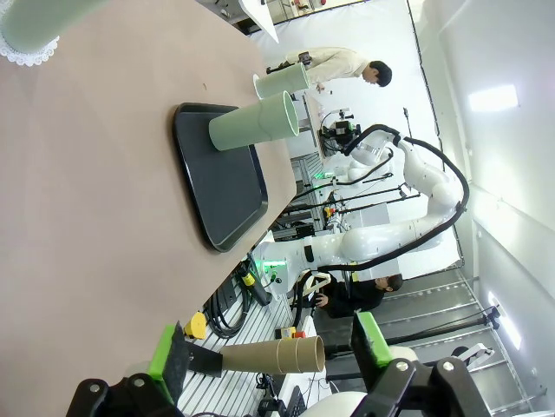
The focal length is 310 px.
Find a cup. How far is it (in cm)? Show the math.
Pixel: (270, 119)
Edge pixels: (211, 139), (295, 111)
Size in pixels = sqrt((295 - 211)^2 + (139 - 111)^2) = 89 px
Real size ≈ 16.2 cm
Distance = focal length * real size / size in pixels = 310 * 16.2 / 89 = 56.4 cm
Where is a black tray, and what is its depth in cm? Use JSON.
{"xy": [226, 182], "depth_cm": 62.1}
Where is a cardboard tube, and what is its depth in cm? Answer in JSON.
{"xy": [310, 356], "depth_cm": 63.7}
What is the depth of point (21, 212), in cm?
20.1
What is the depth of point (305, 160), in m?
2.219
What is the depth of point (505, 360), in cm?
277.4
